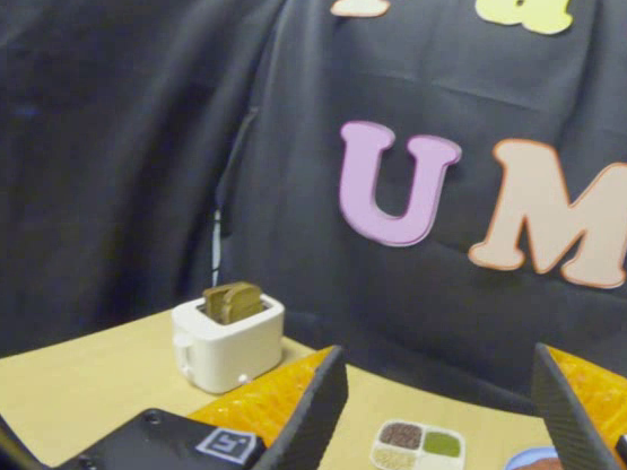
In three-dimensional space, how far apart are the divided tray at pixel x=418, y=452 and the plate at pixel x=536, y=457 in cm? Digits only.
21.9
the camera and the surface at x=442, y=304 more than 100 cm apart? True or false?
False
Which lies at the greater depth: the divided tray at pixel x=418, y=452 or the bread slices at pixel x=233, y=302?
bread slices
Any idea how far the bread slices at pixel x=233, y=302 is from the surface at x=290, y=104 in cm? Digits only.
64.9
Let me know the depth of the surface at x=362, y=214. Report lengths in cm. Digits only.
93.5
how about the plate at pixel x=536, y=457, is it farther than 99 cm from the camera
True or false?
False
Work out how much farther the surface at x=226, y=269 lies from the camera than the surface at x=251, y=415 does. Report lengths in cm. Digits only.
116.1
